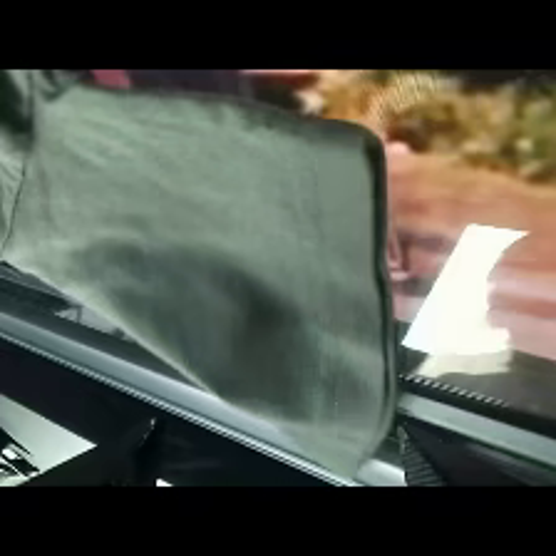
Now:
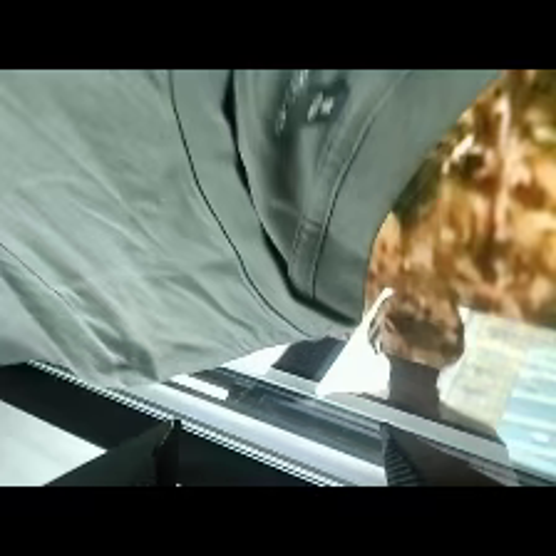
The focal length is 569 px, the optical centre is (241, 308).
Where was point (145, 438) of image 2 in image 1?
on the gripper
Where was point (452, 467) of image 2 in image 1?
on the gripper
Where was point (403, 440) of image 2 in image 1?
on the gripper
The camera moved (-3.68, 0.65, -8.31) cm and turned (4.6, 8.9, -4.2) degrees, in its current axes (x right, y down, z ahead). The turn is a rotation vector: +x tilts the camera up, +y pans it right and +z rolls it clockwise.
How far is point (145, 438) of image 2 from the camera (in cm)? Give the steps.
Same point in image 1: it moves with the camera, so can't triangulate
Depth ≈ 13.5 cm
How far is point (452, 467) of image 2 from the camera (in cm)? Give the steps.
Same point in image 1: it moves with the camera, so can't triangulate
Depth ≈ 12.2 cm
